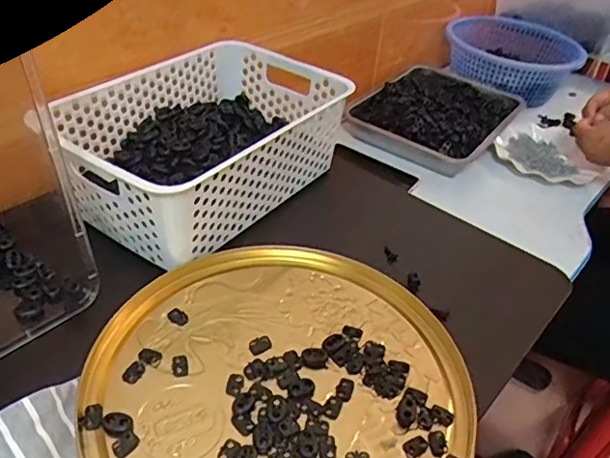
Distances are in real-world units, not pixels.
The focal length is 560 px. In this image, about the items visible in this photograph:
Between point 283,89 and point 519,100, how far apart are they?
59.1 centimetres

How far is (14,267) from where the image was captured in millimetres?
520

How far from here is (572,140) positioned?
1.00m

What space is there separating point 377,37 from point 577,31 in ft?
2.42

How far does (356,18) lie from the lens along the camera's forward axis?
1.03 m

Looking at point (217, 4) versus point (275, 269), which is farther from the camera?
point (217, 4)

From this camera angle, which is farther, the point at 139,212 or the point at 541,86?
the point at 541,86

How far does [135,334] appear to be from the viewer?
47.1cm

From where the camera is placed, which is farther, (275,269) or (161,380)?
(275,269)

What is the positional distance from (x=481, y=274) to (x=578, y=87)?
0.82 metres

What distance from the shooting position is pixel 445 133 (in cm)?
94.4

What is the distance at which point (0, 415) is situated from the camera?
392 mm

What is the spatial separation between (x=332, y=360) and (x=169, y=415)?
0.14 metres

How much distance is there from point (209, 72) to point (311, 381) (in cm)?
44.8

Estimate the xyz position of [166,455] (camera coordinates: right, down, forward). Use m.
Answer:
(-0.097, 0.159, 0.394)

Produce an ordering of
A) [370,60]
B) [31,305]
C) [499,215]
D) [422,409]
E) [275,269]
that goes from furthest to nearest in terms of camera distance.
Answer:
[370,60]
[499,215]
[275,269]
[31,305]
[422,409]

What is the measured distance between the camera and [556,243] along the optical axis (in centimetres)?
85.4

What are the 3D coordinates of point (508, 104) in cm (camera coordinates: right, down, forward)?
(39.1, -23.9, 108.1)

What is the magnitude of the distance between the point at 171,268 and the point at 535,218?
59.5 cm

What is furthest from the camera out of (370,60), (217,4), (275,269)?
(370,60)

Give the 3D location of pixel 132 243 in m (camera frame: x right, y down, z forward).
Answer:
(-0.168, 0.014, 0.548)

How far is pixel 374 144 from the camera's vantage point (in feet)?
3.21

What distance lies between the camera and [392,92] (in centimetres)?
104.4
